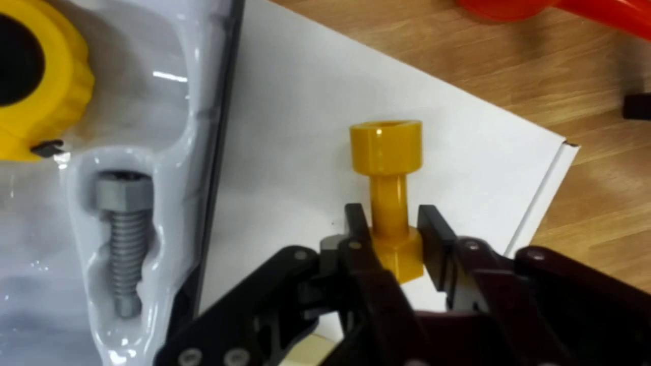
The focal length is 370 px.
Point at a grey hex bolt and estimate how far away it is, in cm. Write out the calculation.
Position in the image: (126, 239)
Endpoints: (123, 170), (130, 318)
Span in the image = √((130 − 123)² + (318 − 170)²) = 148 px
Physical span ≈ 5.3 cm
Distance from the camera = focal length × physical span / span in the image = 370 × 5.3 / 148 = 13.2 cm
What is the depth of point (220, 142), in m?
0.128
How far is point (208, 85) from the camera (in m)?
0.121
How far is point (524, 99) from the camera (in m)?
0.301
